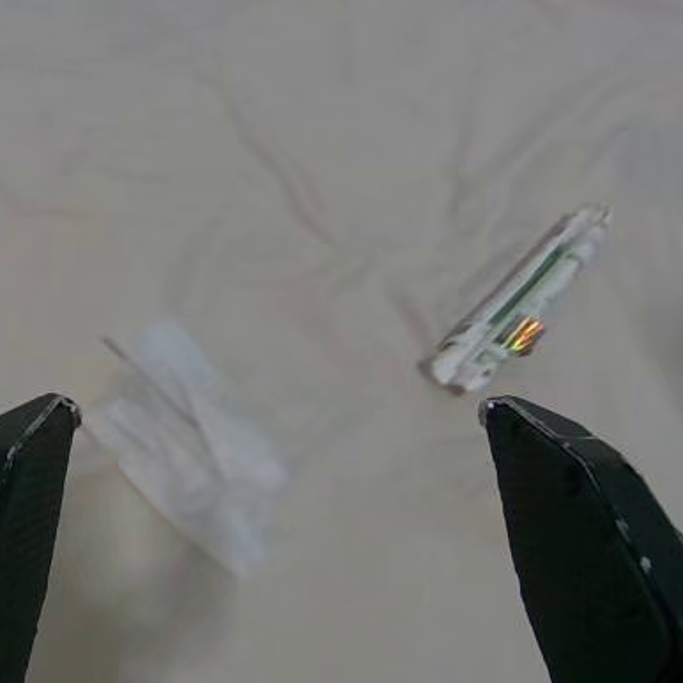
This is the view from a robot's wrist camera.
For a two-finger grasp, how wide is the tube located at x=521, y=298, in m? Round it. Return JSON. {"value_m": 0.03}
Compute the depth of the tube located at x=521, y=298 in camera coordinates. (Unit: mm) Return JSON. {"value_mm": 380}
